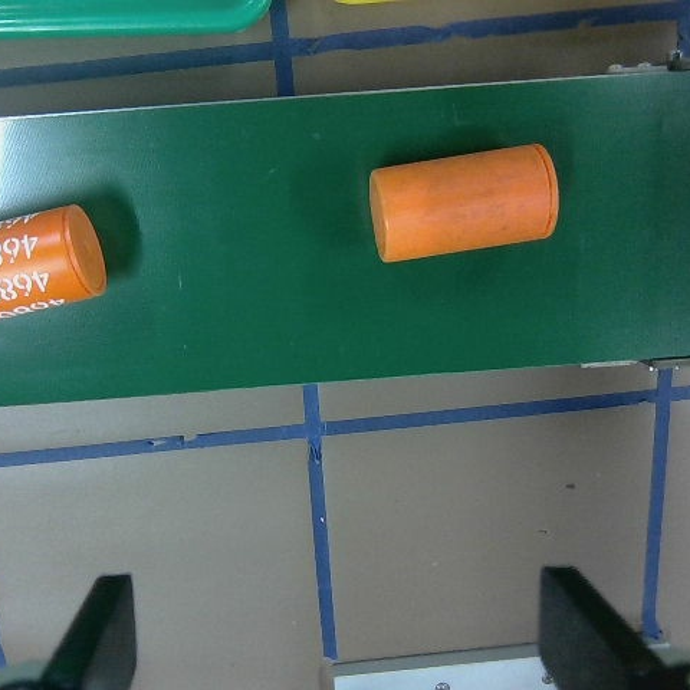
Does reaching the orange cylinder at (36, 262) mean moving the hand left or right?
Easy: left.
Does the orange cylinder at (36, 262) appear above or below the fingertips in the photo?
In the photo, the orange cylinder at (36, 262) is above the fingertips.
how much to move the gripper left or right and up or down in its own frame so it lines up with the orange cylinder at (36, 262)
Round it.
Move the gripper 13cm left and 8cm up.
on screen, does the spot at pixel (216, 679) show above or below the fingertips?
The spot at pixel (216, 679) appears below the fingertips in the picture.
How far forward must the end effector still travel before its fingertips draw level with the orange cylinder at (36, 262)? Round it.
Close to 17cm.
